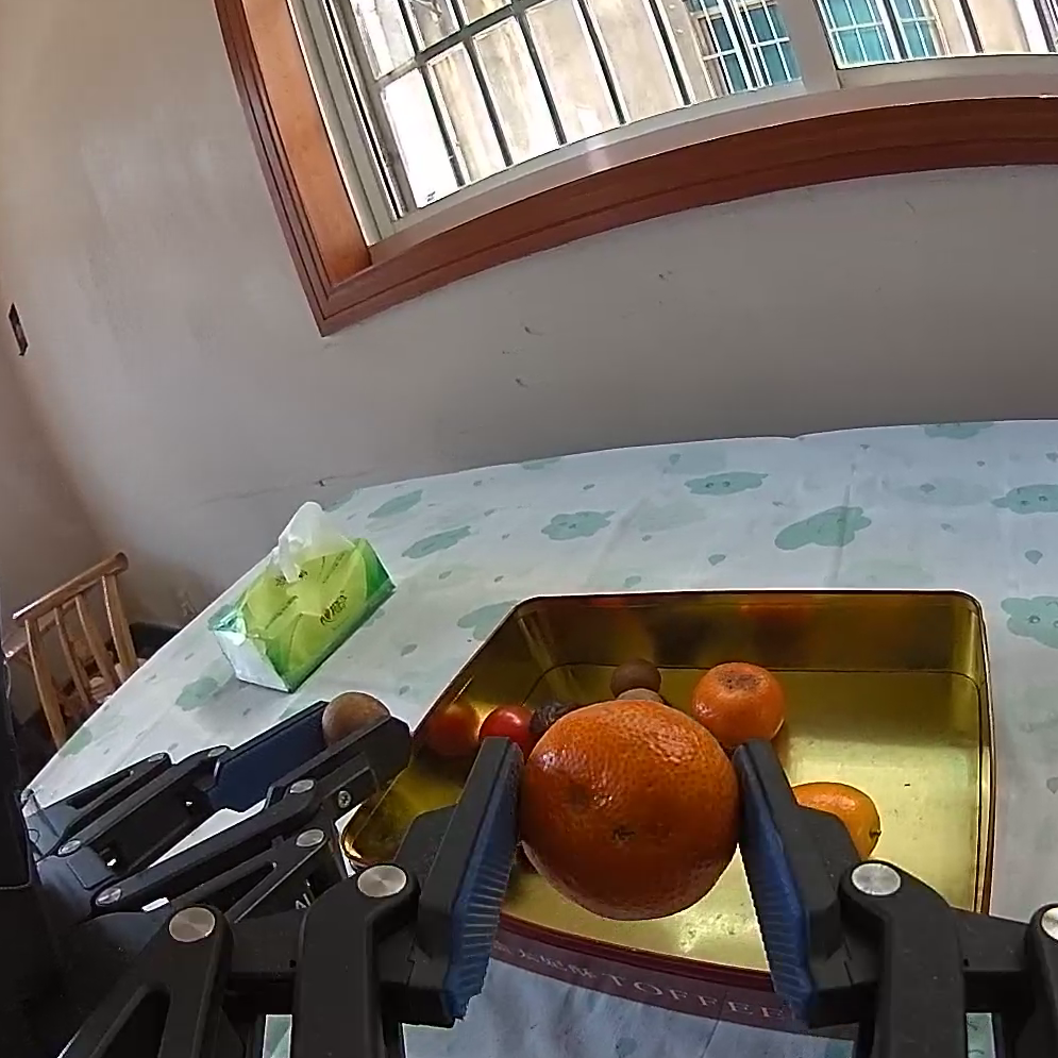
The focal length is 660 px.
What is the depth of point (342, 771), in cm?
16.7
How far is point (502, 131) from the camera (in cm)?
80.7
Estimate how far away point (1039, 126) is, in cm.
38.3
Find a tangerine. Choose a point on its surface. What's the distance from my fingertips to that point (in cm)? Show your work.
Where the fingertips would meet: at (633, 770), depth ≈ 12.9 cm
Tangerine: at (738, 699), depth ≈ 27.2 cm
Forward = object depth - fingertip depth = 27.2 - 12.9 = 14.3 cm
Right of the fingertips ≈ 4.6 cm
Down from the fingertips ≈ 1.0 cm
Total distance = √(forward² + right² + down²) = √(14.3² + 4.6² + 1.0²) = 15.1 cm
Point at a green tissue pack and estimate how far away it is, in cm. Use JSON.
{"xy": [319, 583], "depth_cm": 47.0}
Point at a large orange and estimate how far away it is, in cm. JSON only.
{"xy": [632, 799], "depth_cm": 9.9}
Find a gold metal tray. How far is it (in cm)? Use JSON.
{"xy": [880, 674], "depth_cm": 29.5}
